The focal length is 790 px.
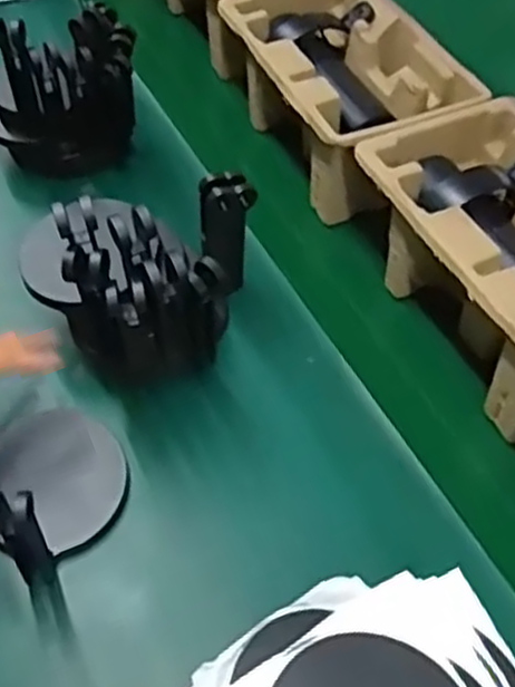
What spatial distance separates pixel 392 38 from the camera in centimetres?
68.8

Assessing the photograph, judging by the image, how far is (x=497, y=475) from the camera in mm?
583

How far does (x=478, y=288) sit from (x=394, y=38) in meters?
0.291

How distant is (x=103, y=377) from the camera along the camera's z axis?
1.828ft

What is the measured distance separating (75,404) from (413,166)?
296 millimetres

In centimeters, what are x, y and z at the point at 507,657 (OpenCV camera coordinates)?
(12.4, 15.5, 43.7)

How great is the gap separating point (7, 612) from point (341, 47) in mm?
533

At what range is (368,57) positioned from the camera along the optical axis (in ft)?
2.257

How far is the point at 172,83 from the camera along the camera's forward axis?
2.995 feet

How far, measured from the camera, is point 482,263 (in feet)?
1.728

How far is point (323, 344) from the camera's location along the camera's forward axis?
0.605 meters

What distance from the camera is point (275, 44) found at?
66.0 centimetres

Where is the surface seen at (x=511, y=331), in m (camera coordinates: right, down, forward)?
(0.151, -0.010, 0.500)

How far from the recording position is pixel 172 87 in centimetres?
91.3

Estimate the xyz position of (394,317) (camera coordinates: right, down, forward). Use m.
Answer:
(0.109, -0.024, 0.665)
